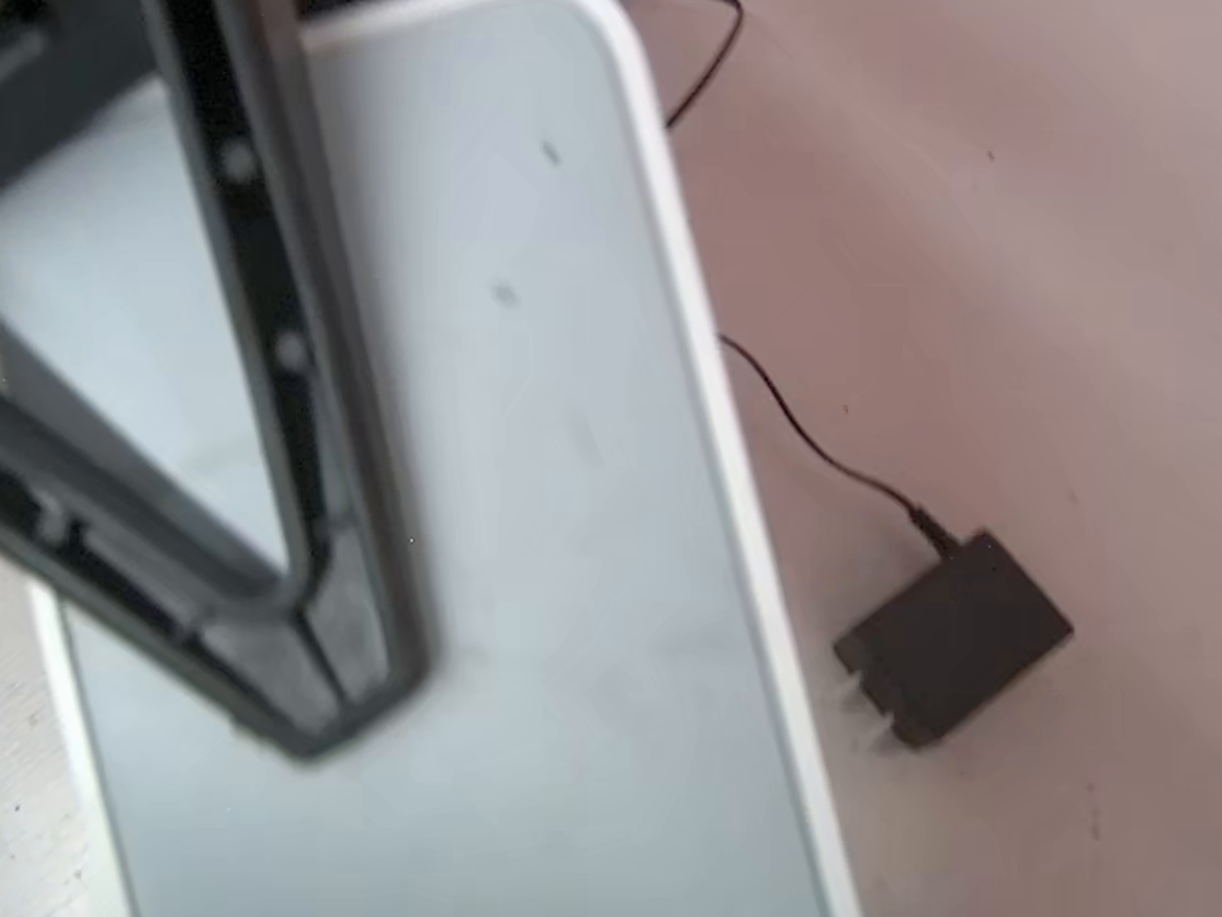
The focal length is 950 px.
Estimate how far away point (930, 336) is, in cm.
31.5
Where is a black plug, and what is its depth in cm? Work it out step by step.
Location: (971, 622)
Edges: (858, 679), (1011, 557)
Size in the image = √((1011 - 858)² + (679 - 557)²) = 196 px
True size ≈ 5.2 cm
Depth = focal length × true size / size in the image = 950 × 5.2 / 196 = 25.2 cm
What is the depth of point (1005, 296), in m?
0.32
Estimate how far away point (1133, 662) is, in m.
0.27
